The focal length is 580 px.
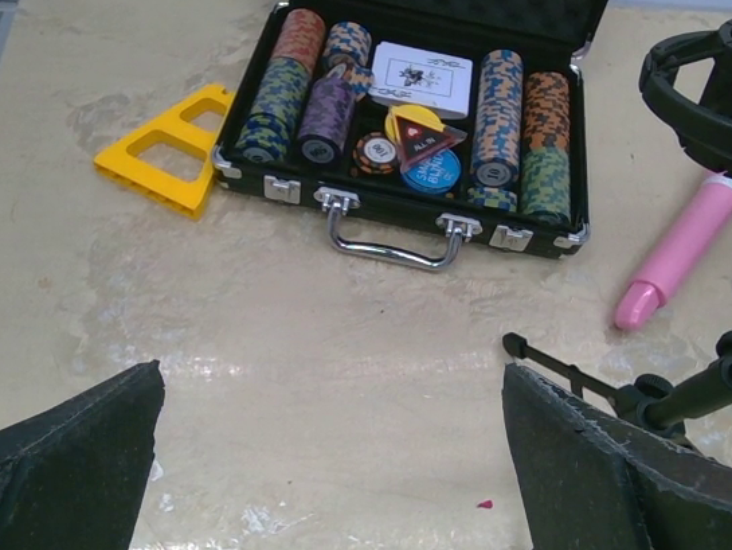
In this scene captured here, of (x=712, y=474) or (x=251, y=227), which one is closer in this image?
(x=712, y=474)

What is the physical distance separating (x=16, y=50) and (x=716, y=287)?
651 millimetres

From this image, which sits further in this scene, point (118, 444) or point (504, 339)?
point (504, 339)

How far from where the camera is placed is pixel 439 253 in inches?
18.26

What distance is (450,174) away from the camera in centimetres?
48.1

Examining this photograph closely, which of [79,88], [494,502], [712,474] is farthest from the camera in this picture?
[79,88]

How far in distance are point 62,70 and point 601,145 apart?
502 mm

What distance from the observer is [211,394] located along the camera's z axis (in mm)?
388

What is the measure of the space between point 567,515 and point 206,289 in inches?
14.19

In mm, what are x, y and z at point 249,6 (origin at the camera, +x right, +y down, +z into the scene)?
(-120, -274, 589)

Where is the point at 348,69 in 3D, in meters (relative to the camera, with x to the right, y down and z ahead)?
(-0.015, -0.178, 0.500)

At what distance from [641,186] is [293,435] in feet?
1.259

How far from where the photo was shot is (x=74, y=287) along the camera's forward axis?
415 millimetres

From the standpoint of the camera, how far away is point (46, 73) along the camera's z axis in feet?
1.683

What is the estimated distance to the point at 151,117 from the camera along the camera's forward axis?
501 mm

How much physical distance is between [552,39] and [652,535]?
55.8 cm

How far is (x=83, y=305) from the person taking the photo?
0.408m

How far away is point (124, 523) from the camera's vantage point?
0.120 metres

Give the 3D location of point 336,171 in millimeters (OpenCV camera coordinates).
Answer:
(-24, -83, 467)

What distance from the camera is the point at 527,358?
0.427 metres

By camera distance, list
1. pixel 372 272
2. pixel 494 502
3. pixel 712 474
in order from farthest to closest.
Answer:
pixel 372 272
pixel 494 502
pixel 712 474

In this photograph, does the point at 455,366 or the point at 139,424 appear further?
the point at 455,366

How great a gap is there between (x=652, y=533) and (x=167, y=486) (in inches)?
13.39
